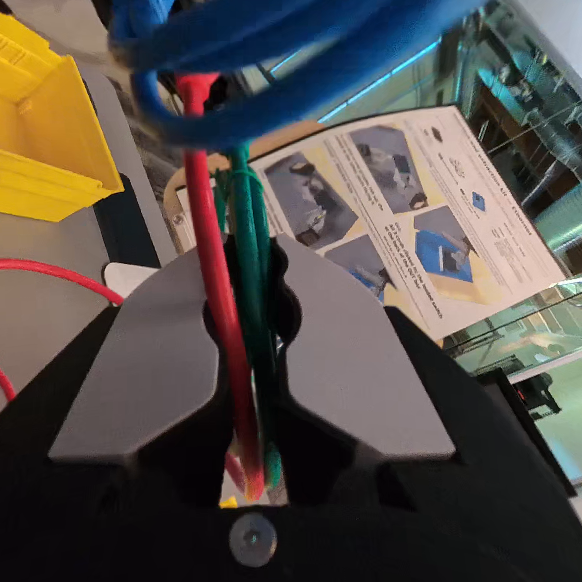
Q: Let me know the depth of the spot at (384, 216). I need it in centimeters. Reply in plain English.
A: The camera is 48.1 centimeters from the spot at (384, 216).
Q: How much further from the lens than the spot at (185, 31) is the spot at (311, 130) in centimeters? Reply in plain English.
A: 44.3 centimeters.
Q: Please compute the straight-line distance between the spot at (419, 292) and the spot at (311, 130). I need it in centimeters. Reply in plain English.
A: The distance is about 24.1 centimeters.
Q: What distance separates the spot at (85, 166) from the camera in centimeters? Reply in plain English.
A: About 45.8 centimeters.
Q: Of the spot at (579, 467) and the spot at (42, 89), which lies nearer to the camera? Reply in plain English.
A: Looks like the spot at (42, 89).
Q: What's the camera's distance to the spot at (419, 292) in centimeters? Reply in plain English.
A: Looks like 46.3 centimeters.
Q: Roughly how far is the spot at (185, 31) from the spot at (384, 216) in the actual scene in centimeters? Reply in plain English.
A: The distance is about 44.5 centimeters.
